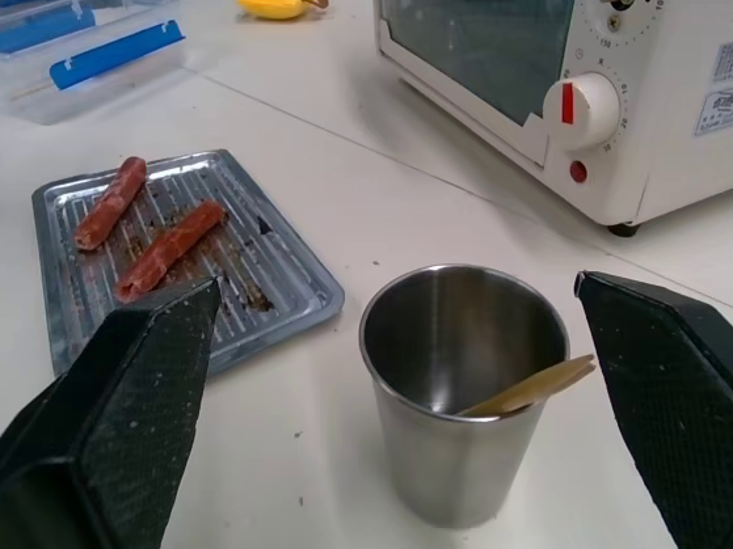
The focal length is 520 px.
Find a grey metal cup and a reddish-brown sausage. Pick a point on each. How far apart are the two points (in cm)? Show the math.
Grey metal cup: pixel (453, 333), depth ≈ 19.4 cm
Reddish-brown sausage: pixel (96, 226), depth ≈ 31.7 cm
Gap across the image ≈ 20.7 cm
Depth gap = 31.7 − 19.4 = 12.3 cm
Total distance = √(gap across the image² + depth gap²) = √(20.7² + 12.3²) = 24.1 cm
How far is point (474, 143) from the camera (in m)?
0.421
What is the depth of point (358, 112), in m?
0.475
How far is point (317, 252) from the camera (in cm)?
31.8
